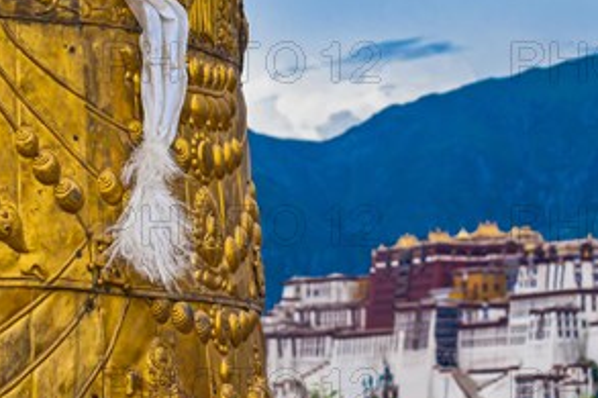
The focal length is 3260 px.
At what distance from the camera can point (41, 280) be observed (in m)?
6.74

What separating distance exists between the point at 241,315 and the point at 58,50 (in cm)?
84

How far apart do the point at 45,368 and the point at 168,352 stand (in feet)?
1.12

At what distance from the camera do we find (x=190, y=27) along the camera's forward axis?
7200 millimetres

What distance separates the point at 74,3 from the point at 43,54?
14 cm

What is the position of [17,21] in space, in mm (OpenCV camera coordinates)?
(-589, -371, 6802)

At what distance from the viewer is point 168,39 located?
7033 mm

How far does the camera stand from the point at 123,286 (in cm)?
689

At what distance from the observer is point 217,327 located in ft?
23.6

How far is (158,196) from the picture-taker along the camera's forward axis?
6.95m

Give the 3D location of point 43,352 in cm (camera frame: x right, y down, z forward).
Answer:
(-53, 32, 673)

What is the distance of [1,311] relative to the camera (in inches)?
263

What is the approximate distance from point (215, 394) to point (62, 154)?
0.70 m

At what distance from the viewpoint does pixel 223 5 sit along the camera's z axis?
7.40 m

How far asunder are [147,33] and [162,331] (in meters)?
0.64

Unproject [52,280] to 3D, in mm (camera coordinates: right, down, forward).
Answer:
(-512, 169, 6757)

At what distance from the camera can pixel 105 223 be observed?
688 centimetres

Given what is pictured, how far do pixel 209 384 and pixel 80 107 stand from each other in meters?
0.71
